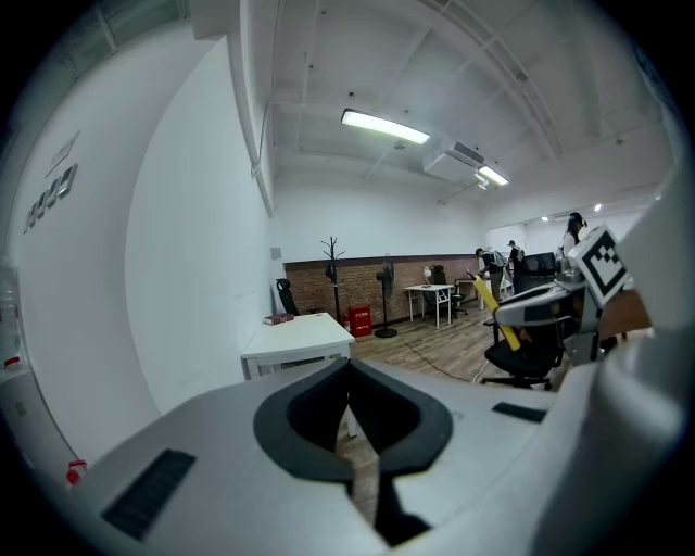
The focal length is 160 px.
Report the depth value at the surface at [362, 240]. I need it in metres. 3.165 metres
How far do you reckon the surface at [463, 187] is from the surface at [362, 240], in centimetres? 355.0 centimetres
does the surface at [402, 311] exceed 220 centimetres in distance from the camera yes
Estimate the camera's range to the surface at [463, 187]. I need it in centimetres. 373.6 centimetres
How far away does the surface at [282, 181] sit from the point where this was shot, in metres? 2.691 metres
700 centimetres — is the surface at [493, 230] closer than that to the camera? yes
